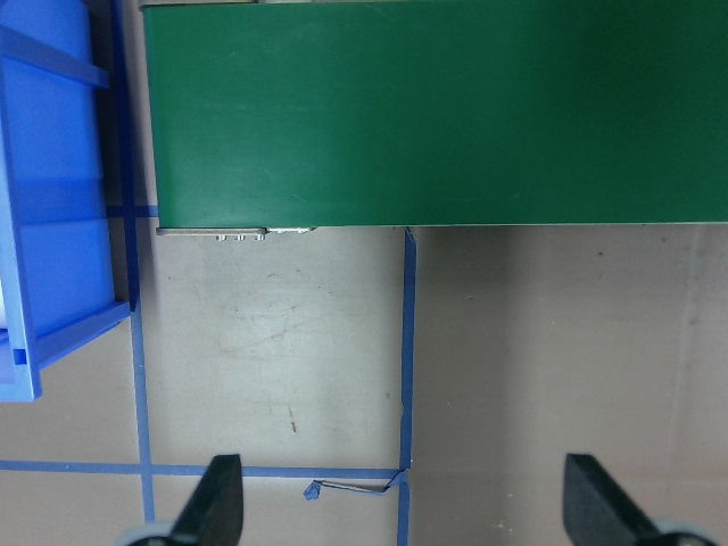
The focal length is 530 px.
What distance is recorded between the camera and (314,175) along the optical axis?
373mm

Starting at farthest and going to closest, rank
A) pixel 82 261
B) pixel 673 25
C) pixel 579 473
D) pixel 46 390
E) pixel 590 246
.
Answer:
1. pixel 46 390
2. pixel 590 246
3. pixel 82 261
4. pixel 673 25
5. pixel 579 473

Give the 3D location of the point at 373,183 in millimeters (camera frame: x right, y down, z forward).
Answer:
(5, -65, 373)

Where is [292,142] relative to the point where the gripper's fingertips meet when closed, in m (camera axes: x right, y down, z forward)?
(-0.064, -0.150, 0.209)

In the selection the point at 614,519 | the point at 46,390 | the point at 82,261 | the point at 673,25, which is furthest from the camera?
the point at 46,390

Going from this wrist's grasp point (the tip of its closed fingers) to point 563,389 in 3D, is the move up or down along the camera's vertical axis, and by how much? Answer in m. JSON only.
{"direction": "down", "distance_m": 0.044}

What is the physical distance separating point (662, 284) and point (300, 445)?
1.140 feet

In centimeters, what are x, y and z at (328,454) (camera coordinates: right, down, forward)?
(-3.6, 16.4, 48.3)

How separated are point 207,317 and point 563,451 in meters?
0.341

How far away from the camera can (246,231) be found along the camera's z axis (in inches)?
14.92

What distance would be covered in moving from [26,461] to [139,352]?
15.8 centimetres

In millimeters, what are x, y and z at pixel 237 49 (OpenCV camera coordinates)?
(-88, -154, 359)

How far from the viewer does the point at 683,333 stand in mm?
457

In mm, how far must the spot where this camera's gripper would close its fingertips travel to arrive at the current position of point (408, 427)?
327

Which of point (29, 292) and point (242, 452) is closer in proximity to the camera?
point (29, 292)

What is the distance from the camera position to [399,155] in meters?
0.369

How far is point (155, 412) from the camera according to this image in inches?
18.91

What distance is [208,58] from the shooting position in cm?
36.0

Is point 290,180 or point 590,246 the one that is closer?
point 290,180

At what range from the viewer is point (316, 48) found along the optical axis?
0.358m

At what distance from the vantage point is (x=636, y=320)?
456 mm

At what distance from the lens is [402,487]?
1.593 ft

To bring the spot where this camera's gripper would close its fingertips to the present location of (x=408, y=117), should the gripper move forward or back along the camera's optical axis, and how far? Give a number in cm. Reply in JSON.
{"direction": "forward", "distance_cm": 20.5}

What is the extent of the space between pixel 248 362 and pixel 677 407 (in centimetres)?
38.4

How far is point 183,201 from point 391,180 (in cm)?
14.9

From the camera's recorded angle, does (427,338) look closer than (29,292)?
No

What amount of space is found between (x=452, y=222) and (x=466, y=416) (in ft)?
0.637
